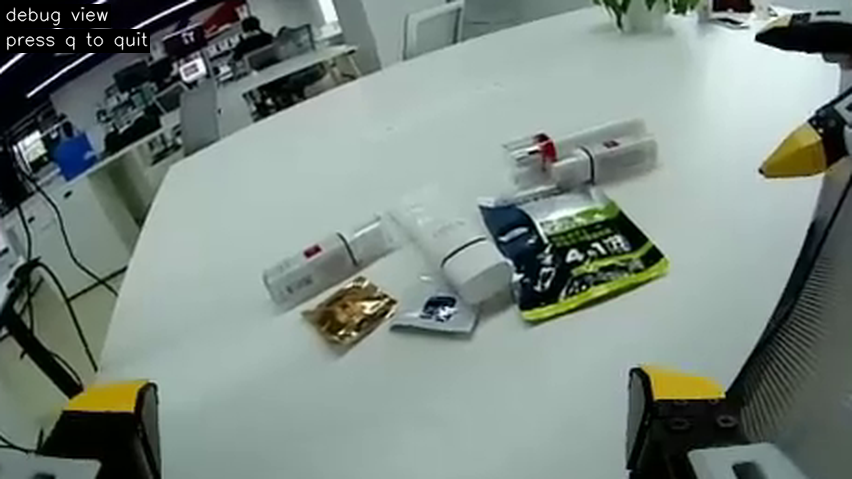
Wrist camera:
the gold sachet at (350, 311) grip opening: 6 cm
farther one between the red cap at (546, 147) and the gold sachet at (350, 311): the red cap
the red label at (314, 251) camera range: 34 cm
